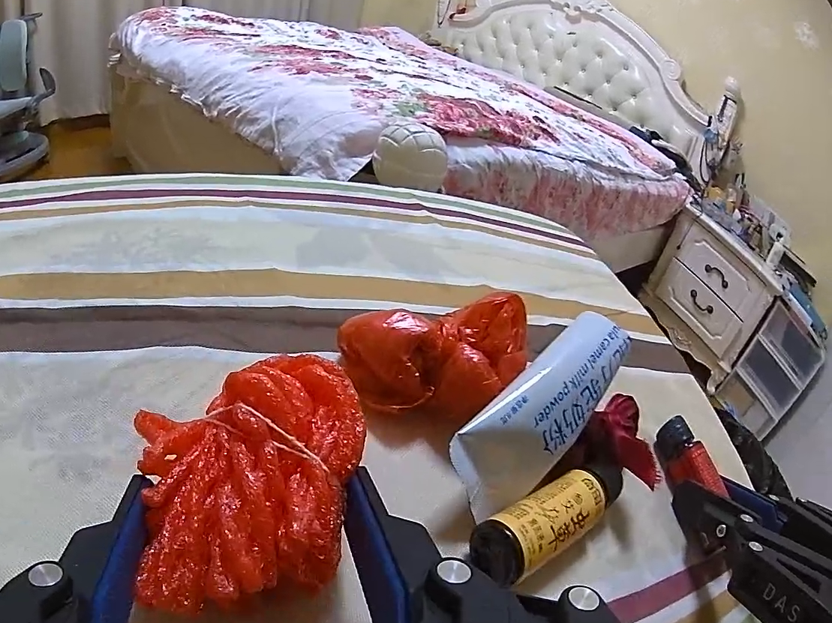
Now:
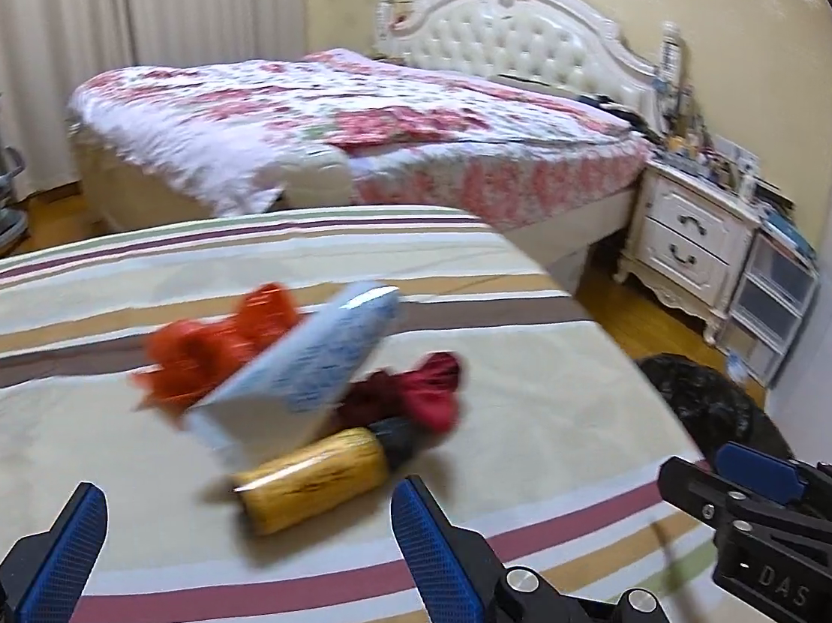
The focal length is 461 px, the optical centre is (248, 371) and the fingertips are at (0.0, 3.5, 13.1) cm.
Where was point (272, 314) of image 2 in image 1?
[514, 329]
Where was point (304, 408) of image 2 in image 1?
[554, 447]
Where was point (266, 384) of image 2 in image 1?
[530, 418]
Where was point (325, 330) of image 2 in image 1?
[577, 365]
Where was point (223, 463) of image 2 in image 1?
[469, 495]
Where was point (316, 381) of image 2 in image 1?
[567, 419]
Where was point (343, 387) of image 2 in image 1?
[581, 427]
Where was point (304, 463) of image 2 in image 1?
[558, 508]
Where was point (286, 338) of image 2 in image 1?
[538, 364]
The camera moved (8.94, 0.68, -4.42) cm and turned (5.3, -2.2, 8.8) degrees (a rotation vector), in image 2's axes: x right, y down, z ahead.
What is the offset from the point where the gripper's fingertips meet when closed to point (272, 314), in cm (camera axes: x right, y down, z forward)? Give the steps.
In image 1: (514, 329)
Lens distortion: too large to triangulate
Depth by eye ≈ 18.9 cm
Right of the camera = (x - centre x) · depth / focal length = (272 - 248) · 18.9 / 461 = 1.0 cm
Down from the camera = (y - centre y) · depth / focal length = (314 - 371) · 18.9 / 461 = -2.3 cm
Offset = (right, down, depth) - fingertips = (1.0, -2.3, 18.9) - (0.0, 3.5, 13.1) = (1.0, -5.8, 5.8) cm
Between the fingers? no
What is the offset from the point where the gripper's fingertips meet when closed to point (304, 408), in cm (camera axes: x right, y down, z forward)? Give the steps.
In image 1: (554, 447)
Lens distortion: too large to triangulate
Depth by eye ≈ 16.6 cm
Right of the camera = (x - centre x) · depth / focal length = (304 - 248) · 16.6 / 461 = 2.0 cm
Down from the camera = (y - centre y) · depth / focal length = (408 - 371) · 16.6 / 461 = 1.3 cm
Offset = (right, down, depth) - fingertips = (2.0, 1.3, 16.6) - (0.0, 3.5, 13.1) = (2.0, -2.2, 3.5) cm
Between the fingers? no
